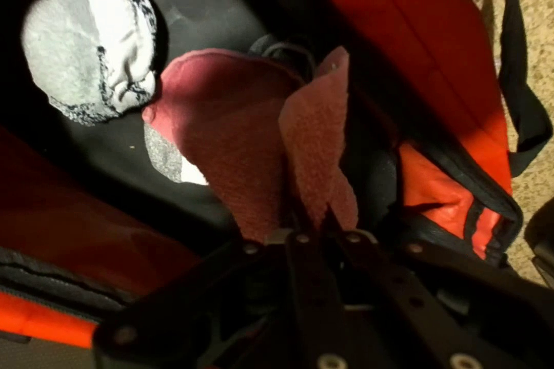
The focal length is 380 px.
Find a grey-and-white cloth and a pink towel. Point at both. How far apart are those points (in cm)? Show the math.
Grey-and-white cloth: pixel (88, 37), depth ≈ 22.6 cm
Pink towel: pixel (216, 95), depth ≈ 24.8 cm
Offset across the image ≈ 8.1 cm
Depth offset = 24.8 - 22.6 = 2.2 cm
Distance = √(offset across the image² + depth offset²) = √(8.1² + 2.2²) = 8.4 cm
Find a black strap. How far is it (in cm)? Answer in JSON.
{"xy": [531, 119], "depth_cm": 27.9}
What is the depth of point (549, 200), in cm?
40.1
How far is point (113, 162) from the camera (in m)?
0.33
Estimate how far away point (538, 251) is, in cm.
40.8
